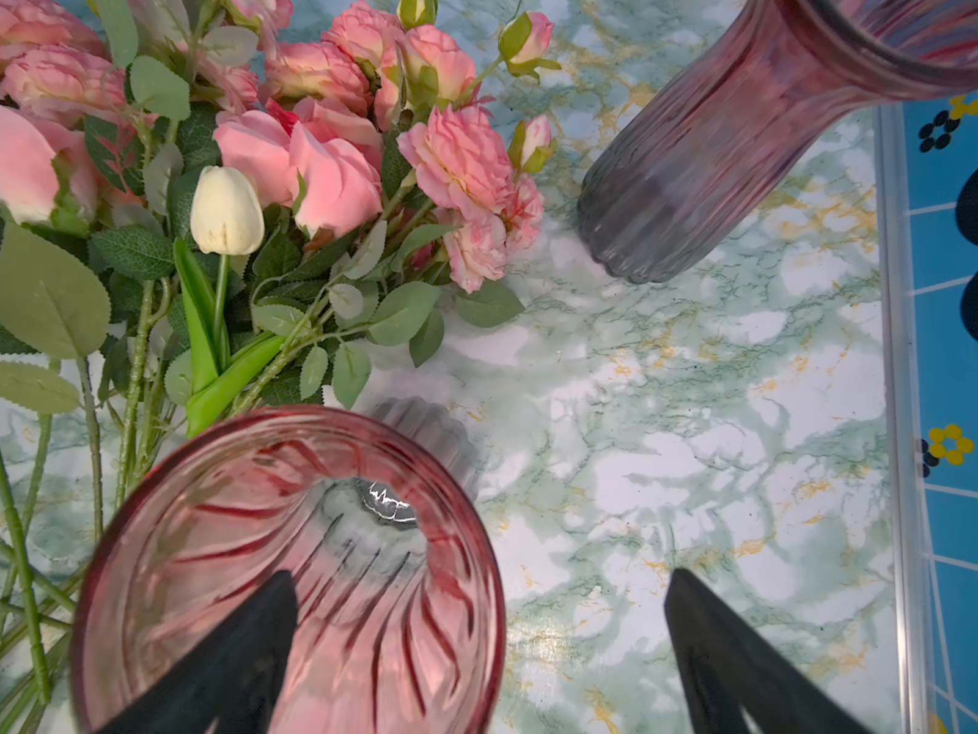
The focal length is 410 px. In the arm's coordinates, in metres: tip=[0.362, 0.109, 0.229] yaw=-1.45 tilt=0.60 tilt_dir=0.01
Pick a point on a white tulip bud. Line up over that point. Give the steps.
White tulip bud: at (225, 207)
Spot straight below the gripper: (470, 579)
Gap right in the image ≈ -0.125 m
Gap up in the image ≈ 0.139 m
Image right, in the arm's axes = (cos(yaw), sin(yaw)) = (cos(-1.45), sin(-1.45)) = (0.121, -0.993)
Image up, in the arm's axes = (-sin(yaw), cos(yaw)) = (0.993, 0.121)
Move = gap right × image right + gap up × image up = -0.125 × (0.121, -0.993) + 0.139 × (0.993, 0.121) = (0.123, 0.141) m
New position = tip + move = (0.362, 0.109) + (0.123, 0.141) = (0.485, 0.250) m
Distance to move = √(0.123² + 0.141²) = 0.187 m
Lined up already (within 0.02 m)? 0.187 ≥ 0.02, so no
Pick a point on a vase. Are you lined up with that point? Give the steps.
Vase: at (808, 59)
Spot straight below the gripper: (470, 579)
Gap right in the image ≈ 0.113 m
Gap up in the image ≈ 0.151 m
Image right, in the arm's axes = (cos(yaw), sin(yaw)) = (cos(-1.45), sin(-1.45)) = (0.121, -0.993)
Image up, in the arm's axes = (-sin(yaw), cos(yaw)) = (0.993, 0.121)
Move = gap right × image right + gap up × image up = 0.113 × (0.121, -0.993) + 0.151 × (0.993, 0.121) = (0.164, -0.094) m
New position = tip + move = (0.362, 0.109) + (0.164, -0.094) = (0.526, 0.015) m
Distance to move = √(0.164² + (-0.094)²) = 0.189 m
Lined up (within 0.02 m)? 0.189 ≥ 0.02, so no
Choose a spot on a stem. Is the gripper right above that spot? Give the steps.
Stem: at (82, 363)
Spot straight below the gripper: (470, 579)
Gap right in the image ≈ -0.219 m
Gap up in the image ≈ 0.064 m
Image right, in the arm's axes = (cos(yaw), sin(yaw)) = (cos(-1.45), sin(-1.45)) = (0.121, -0.993)
Image up, in the arm's axes = (-sin(yaw), cos(yaw)) = (0.993, 0.121)
Move = gap right × image right + gap up × image up = -0.219 × (0.121, -0.993) + 0.064 × (0.993, 0.121) = (0.037, 0.225) m
New position = tip + move = (0.362, 0.109) + (0.037, 0.225) = (0.399, 0.334) m
Distance to move = √(0.037² + 0.225²) = 0.228 m
Lined up (within 0.02 m)? 0.228 ≥ 0.02, so no
